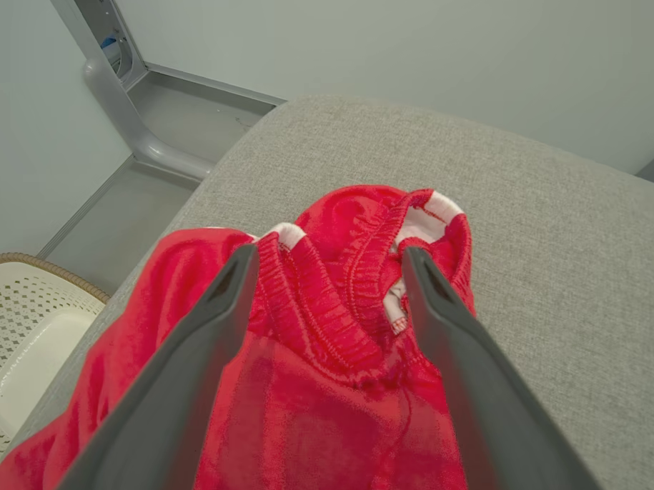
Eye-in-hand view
Measure the spot at <294, 481> to the garment at <320, 362>, straight line. 4.2 centimetres
Distance of the spot at <261, 347> from the lens? 14.3 centimetres
depth of the spot at <367, 71> relative to the garment at <320, 362>, how much more 45.3 centimetres
I want to know how far the spot at <612, 46> is from the camera. 41.5 centimetres
Of the spot at <294, 481> and the spot at <193, 139>, which sits deeper in the scene? the spot at <193, 139>
Which is nearer in depth, the spot at <13, 121> or the spot at <520, 404>? the spot at <520, 404>
